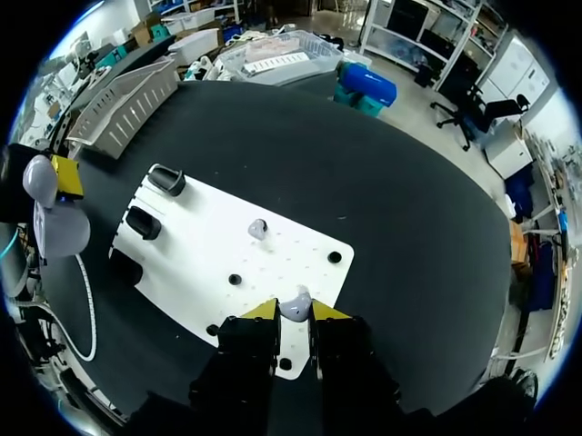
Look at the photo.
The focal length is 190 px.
1. From where the camera stands, is the spot at pixel (x=211, y=327) or the spot at pixel (x=241, y=195) closer?
the spot at pixel (x=211, y=327)
2. Depth of the spot at pixel (x=262, y=314) from the viewer?
~3.5 inches
3. What's the camera depth reading for the spot at pixel (x=281, y=78)?
~17.1 inches
4. which is deeper the spot at pixel (x=280, y=242) or the spot at pixel (x=438, y=125)
the spot at pixel (x=438, y=125)
5. Based on this photo, what's the distance between the spot at pixel (x=438, y=125) and the spot at pixel (x=281, y=78)?
~71.8 inches
6. What's the distance to the spot at pixel (x=369, y=254) from the camera position?
~8.0 inches
